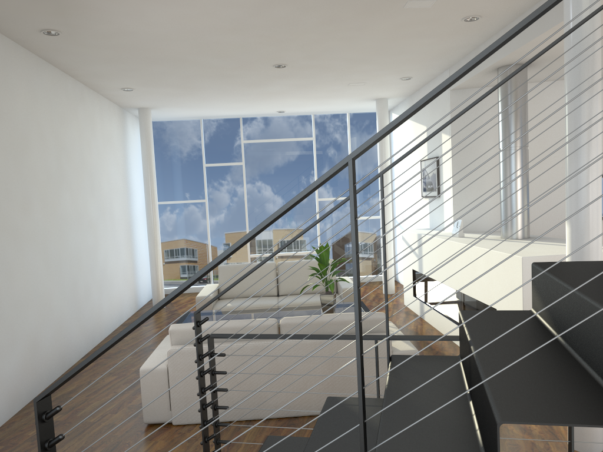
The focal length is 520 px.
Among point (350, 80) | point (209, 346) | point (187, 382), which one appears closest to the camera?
point (209, 346)

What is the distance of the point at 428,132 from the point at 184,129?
11.2ft

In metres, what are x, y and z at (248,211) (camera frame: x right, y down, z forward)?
(-0.75, -0.40, 7.37)

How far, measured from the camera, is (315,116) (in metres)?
7.33

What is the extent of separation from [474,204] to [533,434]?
274 centimetres

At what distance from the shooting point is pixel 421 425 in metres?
1.33

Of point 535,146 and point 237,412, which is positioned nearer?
point 237,412

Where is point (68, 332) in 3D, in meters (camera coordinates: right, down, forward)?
(-1.86, 0.74, 4.16)

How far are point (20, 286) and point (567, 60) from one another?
134 inches

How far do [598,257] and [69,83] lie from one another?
13.8 feet

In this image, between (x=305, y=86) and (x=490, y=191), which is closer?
(x=490, y=191)

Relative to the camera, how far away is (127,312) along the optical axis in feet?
19.2

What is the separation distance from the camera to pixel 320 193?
742 cm

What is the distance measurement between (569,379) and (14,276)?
3.28 metres

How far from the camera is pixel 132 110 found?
6.31 meters

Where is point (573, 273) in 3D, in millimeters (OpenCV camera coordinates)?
(794, 99, 1525)

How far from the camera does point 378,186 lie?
24.5 ft

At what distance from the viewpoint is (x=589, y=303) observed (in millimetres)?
1188

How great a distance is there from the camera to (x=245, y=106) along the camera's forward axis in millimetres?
6420

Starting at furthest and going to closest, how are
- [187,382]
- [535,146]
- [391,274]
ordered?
[391,274]
[535,146]
[187,382]

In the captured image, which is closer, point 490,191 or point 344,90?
point 490,191

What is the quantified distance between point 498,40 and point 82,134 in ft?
14.9

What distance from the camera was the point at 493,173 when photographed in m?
4.93
